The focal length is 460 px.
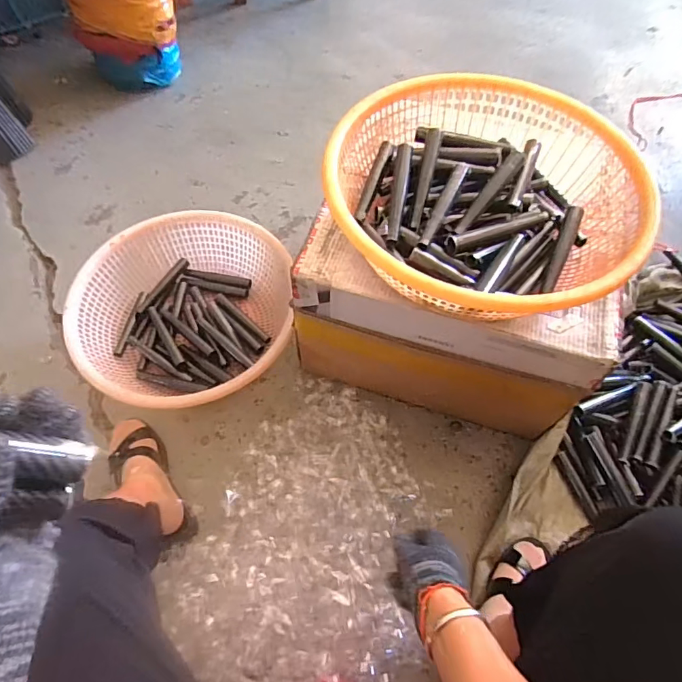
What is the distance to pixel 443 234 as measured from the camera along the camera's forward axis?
2.044ft

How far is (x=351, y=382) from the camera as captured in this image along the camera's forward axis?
862mm

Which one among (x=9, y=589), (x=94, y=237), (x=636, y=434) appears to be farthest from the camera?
(x=94, y=237)

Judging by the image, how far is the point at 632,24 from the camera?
4.695 ft

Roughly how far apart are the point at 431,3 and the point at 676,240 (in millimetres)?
1019

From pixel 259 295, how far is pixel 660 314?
809mm

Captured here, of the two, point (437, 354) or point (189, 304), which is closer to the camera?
point (437, 354)

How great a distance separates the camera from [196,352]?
2.915 ft

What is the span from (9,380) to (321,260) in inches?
25.70

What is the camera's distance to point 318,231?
684 millimetres

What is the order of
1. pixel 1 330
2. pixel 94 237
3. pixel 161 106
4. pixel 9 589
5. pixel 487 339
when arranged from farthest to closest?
pixel 161 106 → pixel 94 237 → pixel 1 330 → pixel 487 339 → pixel 9 589

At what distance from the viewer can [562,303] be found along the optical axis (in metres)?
0.49

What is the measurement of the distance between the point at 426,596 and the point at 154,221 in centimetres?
81.2

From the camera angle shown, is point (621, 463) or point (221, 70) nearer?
point (621, 463)

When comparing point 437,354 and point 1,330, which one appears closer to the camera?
point 437,354

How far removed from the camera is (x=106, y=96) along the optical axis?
1253 mm

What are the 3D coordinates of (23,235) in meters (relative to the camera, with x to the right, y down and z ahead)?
(-0.709, -0.236, 1.032)

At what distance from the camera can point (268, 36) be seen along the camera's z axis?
4.665ft

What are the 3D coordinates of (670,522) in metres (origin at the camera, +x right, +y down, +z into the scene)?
(0.253, 0.139, 0.354)

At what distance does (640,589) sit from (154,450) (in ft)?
2.28

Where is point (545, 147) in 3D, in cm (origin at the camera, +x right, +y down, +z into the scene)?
(30.4, -28.8, 68.8)

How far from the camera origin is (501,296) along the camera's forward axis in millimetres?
517

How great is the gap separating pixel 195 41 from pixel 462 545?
151.3 centimetres
